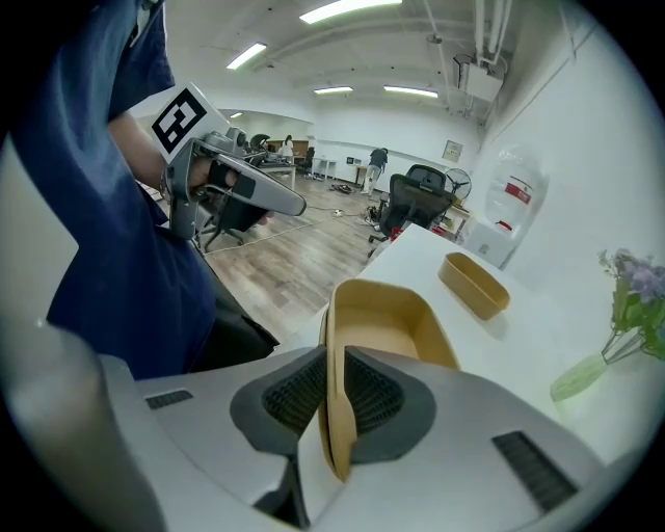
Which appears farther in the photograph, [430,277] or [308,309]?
[308,309]

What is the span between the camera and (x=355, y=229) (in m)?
2.40

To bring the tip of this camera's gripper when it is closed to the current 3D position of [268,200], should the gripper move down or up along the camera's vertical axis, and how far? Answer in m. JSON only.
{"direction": "up", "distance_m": 0.121}

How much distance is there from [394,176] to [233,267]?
5.161 ft

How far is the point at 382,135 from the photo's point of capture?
3956 mm

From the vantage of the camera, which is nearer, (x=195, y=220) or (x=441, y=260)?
(x=195, y=220)

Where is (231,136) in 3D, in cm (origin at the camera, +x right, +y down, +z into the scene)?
(-11.5, -14.7, 12.5)

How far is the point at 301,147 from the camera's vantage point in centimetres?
486.7

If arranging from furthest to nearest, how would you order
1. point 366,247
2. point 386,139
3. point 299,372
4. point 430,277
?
1. point 386,139
2. point 366,247
3. point 430,277
4. point 299,372

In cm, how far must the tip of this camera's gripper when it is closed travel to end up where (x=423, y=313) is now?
11.4

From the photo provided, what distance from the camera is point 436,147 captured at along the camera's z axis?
3.42m

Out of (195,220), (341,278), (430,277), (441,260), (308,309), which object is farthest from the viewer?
(341,278)

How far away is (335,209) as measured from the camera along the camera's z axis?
300.8 cm

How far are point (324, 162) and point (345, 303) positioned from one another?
20.798 ft

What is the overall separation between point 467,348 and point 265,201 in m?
0.34

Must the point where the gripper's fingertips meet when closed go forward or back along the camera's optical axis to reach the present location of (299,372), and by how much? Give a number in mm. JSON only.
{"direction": "back", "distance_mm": 36}

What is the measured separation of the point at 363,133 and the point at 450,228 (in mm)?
4149

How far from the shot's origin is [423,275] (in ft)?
1.04

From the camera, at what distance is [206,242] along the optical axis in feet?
4.96

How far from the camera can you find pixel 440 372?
0.199 feet

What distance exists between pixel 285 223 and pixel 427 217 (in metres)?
1.81

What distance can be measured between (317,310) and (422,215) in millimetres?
1191

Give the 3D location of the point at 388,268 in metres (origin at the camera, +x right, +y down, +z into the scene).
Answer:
(0.109, 0.000, 0.315)

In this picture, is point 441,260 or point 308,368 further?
point 441,260

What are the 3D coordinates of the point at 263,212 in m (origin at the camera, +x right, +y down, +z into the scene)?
(-0.087, -0.068, 0.175)

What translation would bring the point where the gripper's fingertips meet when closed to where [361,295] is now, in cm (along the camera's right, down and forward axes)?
(3.3, -2.6, 5.0)

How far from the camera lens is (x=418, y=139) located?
356.6cm
